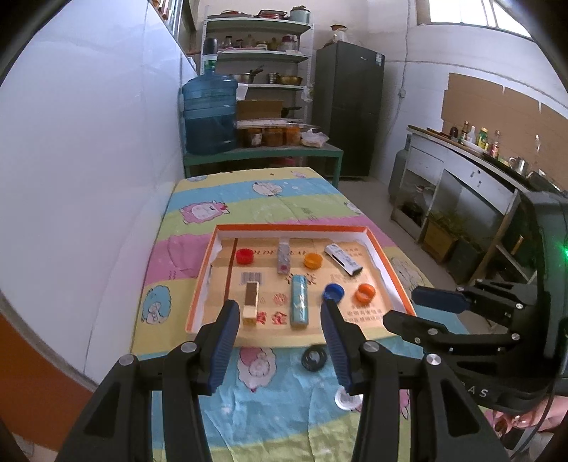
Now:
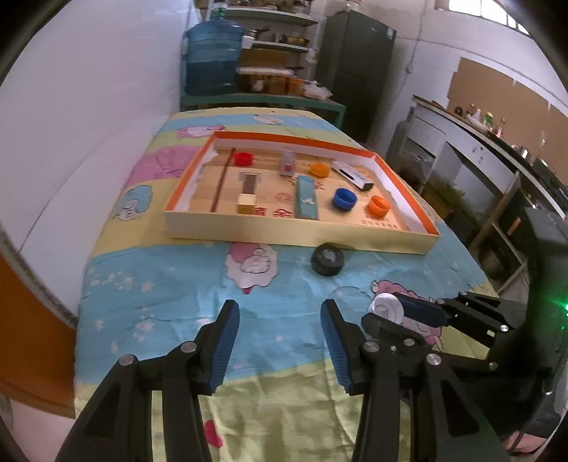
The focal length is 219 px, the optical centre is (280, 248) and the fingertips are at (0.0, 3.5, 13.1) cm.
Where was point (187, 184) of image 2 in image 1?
[200, 293]
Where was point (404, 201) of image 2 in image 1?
[389, 280]
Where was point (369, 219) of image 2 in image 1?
[355, 309]
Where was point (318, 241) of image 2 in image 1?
[307, 343]
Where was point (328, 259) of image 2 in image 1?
[313, 360]
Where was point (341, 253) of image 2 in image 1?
[325, 352]
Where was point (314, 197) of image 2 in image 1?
[306, 300]
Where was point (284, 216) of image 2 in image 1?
[281, 321]
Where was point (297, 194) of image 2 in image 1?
[291, 297]
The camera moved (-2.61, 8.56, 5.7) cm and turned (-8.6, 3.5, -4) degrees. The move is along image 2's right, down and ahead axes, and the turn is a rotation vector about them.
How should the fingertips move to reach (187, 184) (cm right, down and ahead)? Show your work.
Same point in image 1: (200, 293)
Lens distortion: too large to triangulate
Estimated depth: about 22.6 cm
Right of the camera: about -10.6 cm
Down from the camera: about -7.2 cm
Offset = (right, down, depth) - fingertips = (-10.6, -7.2, 22.6) - (0.0, 3.5, 13.1) = (-10.6, -10.7, 9.5) cm
Is that point where the fingertips would close? no
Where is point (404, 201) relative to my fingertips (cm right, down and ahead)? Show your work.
Same point in image 1: (389, 280)
Lens distortion: too large to triangulate
Estimated depth: about 28.0 cm
Right of the camera: about 18.3 cm
Down from the camera: about -6.9 cm
Offset = (right, down, depth) - fingertips = (18.3, -6.9, 28.0) - (0.0, 3.5, 13.1) = (18.3, -10.4, 14.9) cm
Is that point where the fingertips would close? no
